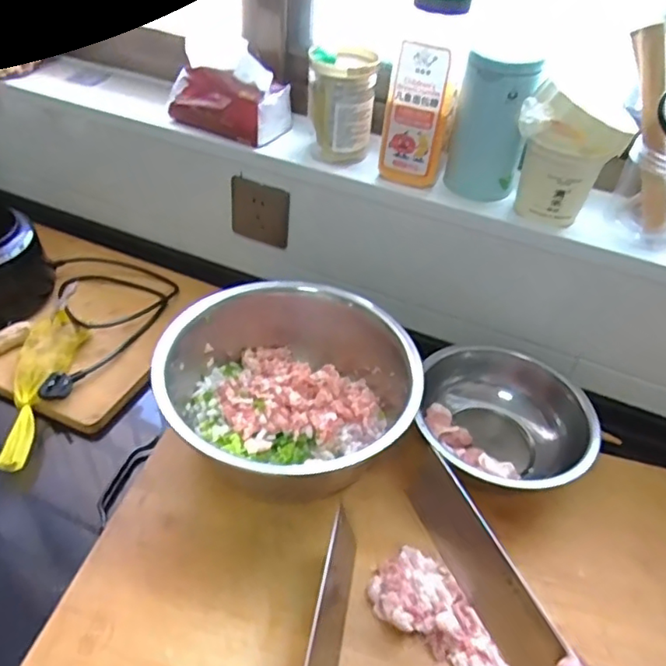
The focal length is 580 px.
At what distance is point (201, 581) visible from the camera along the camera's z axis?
0.549 meters

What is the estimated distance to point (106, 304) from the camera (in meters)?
0.819

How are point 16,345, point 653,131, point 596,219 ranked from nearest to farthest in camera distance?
point 653,131 → point 596,219 → point 16,345

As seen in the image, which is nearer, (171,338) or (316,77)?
(171,338)

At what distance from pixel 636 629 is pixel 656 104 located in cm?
50.5

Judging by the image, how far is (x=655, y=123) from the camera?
583 mm

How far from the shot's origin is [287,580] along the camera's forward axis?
547 mm

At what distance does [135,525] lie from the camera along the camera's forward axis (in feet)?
1.905

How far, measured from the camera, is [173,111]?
78.3cm

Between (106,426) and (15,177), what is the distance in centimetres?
57.0

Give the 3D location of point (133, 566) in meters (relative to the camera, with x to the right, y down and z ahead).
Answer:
(-0.188, 0.219, 0.550)

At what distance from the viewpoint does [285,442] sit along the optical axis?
63.0cm

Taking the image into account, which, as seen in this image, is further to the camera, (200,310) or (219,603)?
(200,310)

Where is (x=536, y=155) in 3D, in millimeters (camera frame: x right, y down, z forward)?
(218, -190, 626)

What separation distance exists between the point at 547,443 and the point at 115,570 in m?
0.473

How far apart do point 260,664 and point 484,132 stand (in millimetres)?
575

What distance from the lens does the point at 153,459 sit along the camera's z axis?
0.641 metres

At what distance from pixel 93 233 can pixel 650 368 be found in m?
0.856

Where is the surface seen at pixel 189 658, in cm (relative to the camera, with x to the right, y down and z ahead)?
(-12.2, 27.7, 49.7)

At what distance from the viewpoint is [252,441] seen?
0.625 m

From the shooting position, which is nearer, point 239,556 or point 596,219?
point 239,556

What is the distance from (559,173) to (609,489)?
1.159 feet

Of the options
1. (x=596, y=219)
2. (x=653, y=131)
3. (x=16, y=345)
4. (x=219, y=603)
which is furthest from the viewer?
(x=16, y=345)
